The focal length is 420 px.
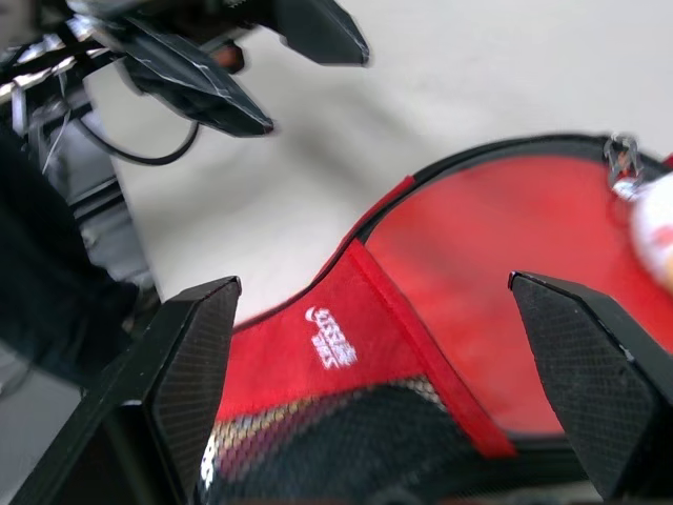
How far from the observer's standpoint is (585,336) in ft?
0.242

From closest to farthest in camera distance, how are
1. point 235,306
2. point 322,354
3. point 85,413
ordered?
point 85,413 → point 235,306 → point 322,354

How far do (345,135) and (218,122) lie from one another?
174mm

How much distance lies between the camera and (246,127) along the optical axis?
153 millimetres

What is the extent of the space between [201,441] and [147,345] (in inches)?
0.81

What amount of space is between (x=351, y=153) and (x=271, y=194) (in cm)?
6.6

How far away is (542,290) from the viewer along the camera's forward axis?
0.089 m

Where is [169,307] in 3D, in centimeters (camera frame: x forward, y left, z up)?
(7.9, 3.1, -1.1)

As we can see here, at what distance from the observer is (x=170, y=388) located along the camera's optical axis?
2.47 inches

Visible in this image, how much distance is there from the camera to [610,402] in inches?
2.68

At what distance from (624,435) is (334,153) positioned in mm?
270

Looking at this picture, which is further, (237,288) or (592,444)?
(237,288)

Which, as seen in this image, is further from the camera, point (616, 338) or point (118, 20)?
point (118, 20)

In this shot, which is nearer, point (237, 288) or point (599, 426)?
point (599, 426)

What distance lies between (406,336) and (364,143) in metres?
0.167

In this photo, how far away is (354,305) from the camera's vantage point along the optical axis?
8.16 inches

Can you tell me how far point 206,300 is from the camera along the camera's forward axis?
0.268ft

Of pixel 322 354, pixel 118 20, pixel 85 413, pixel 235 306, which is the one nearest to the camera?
pixel 85 413

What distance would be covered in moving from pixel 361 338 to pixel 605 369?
5.34 inches

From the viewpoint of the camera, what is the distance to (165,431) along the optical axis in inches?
2.38

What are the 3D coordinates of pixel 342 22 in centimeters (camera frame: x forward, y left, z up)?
(15.6, -0.4, 8.7)

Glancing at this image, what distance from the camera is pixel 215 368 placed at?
0.082m

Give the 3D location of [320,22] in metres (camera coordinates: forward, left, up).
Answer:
(0.161, 0.005, 0.090)
